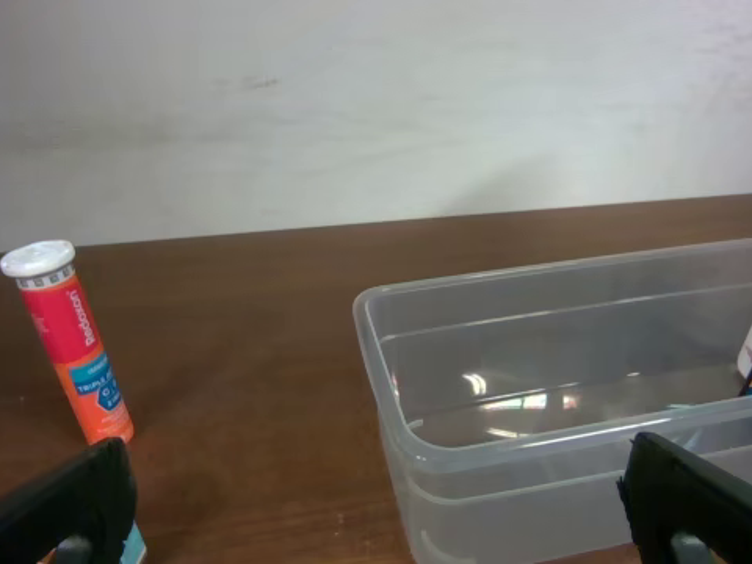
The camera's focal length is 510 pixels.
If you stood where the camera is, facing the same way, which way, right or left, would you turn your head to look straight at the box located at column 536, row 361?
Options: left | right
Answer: right
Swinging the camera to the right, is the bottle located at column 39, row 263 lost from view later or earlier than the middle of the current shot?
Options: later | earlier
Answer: earlier
